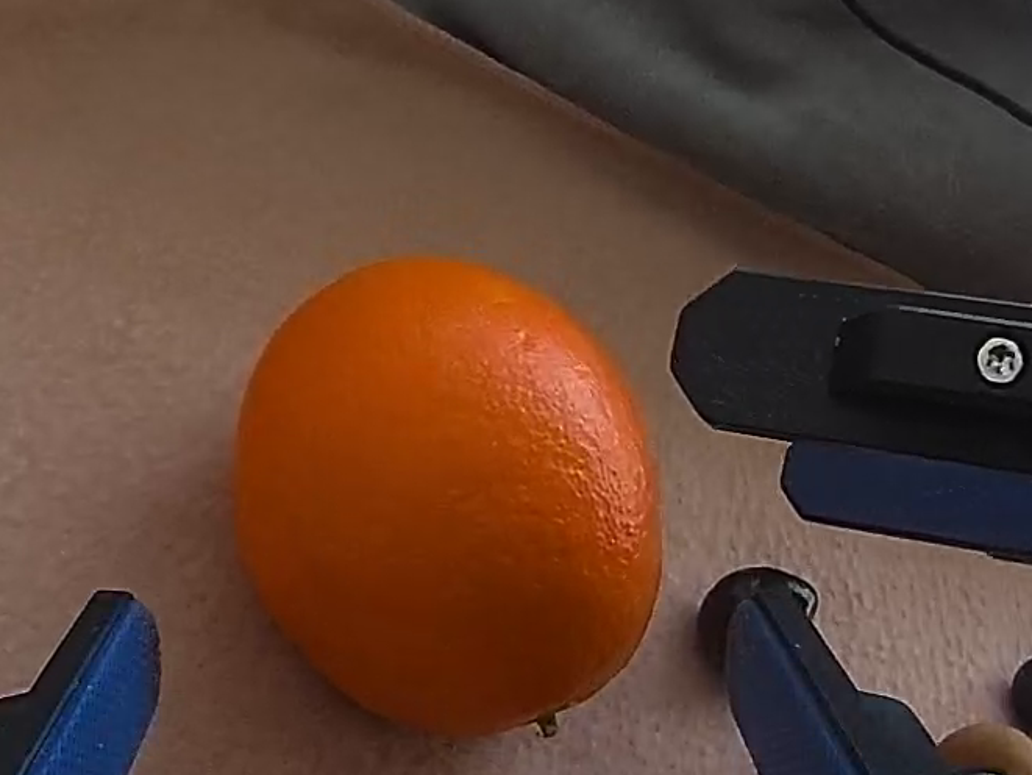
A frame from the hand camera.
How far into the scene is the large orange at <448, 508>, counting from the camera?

4.7in.

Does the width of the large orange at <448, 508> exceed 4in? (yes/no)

No.

